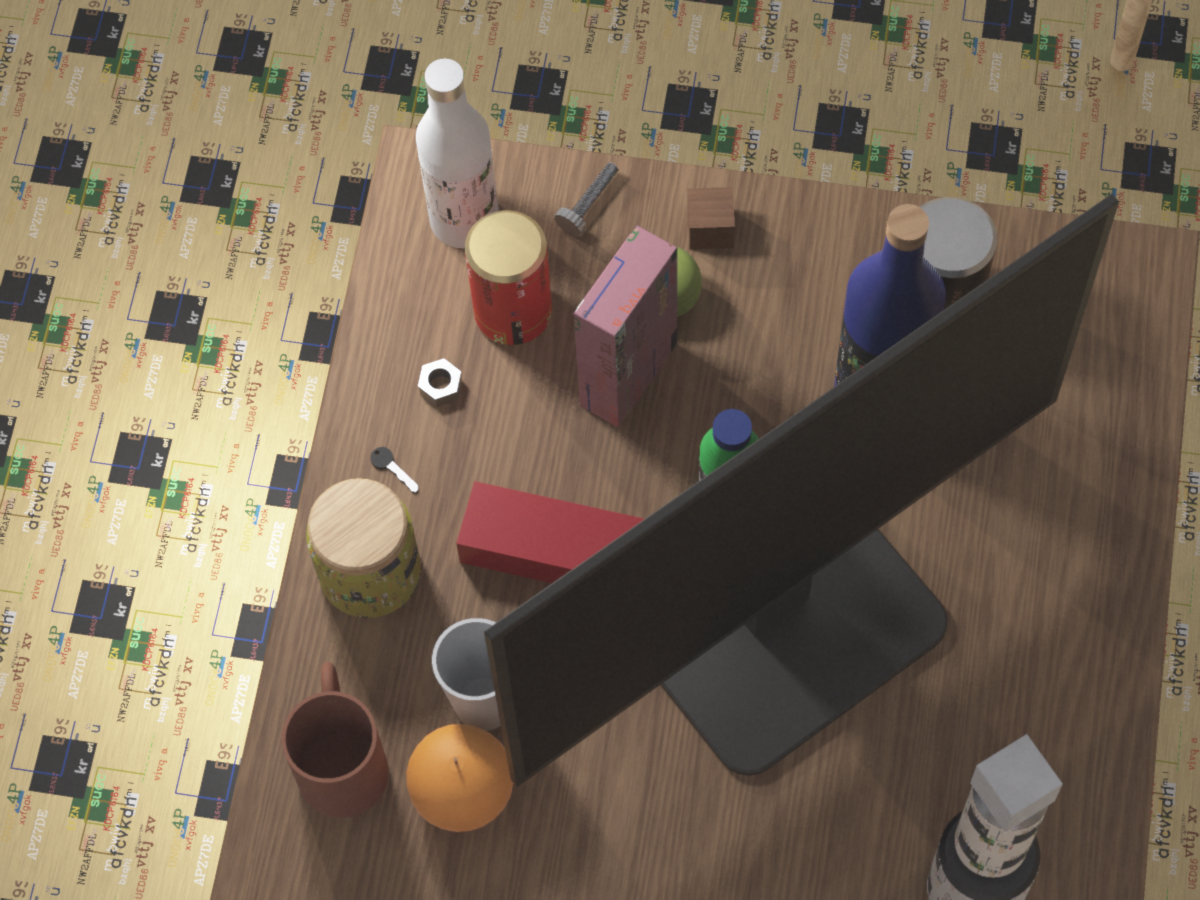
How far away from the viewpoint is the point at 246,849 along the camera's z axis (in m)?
2.10

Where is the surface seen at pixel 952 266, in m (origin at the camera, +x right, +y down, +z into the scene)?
(0.283, -0.147, 2.168)

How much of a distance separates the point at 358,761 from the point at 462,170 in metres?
0.48

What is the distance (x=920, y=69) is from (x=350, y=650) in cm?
133.7

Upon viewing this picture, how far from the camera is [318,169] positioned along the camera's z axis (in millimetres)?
3166

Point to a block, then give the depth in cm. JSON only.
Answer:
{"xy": [533, 532], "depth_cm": 215.6}

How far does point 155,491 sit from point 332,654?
0.90 m

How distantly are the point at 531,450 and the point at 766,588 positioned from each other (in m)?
0.29

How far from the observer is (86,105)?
320.8 cm

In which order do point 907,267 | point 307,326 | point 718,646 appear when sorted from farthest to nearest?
1. point 307,326
2. point 718,646
3. point 907,267

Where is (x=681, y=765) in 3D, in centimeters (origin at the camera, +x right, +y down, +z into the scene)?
(6.4, 24.8, 211.9)

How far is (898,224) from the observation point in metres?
1.97

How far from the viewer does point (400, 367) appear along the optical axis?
2265mm

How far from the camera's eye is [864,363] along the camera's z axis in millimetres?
2115

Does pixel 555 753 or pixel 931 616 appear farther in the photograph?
pixel 931 616

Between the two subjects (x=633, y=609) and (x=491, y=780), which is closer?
(x=633, y=609)

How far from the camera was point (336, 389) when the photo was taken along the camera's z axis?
225.8 centimetres

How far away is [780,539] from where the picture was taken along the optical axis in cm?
194.8

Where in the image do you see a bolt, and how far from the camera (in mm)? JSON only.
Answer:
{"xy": [576, 215], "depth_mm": 2288}
